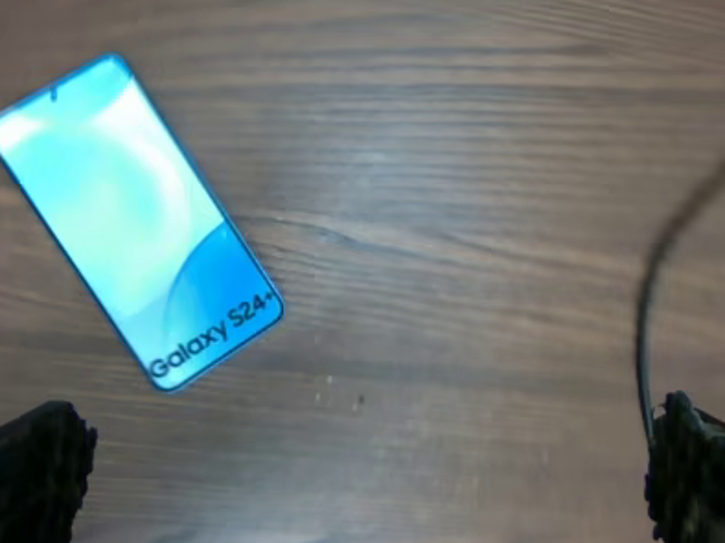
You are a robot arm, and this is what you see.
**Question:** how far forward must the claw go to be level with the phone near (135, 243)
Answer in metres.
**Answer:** 0.187

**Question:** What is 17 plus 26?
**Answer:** It's 43

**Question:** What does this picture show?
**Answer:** A blue phone-shaped item with Galaxy S24+ printed on it lies on a brown wood-grain surface, with black gripper fingers at the lower corners and a dark cable on the right.

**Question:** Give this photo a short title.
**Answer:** Gripper above a wooden tabletop

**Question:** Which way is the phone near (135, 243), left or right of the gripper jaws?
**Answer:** left

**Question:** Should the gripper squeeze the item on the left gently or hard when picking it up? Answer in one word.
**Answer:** Gently

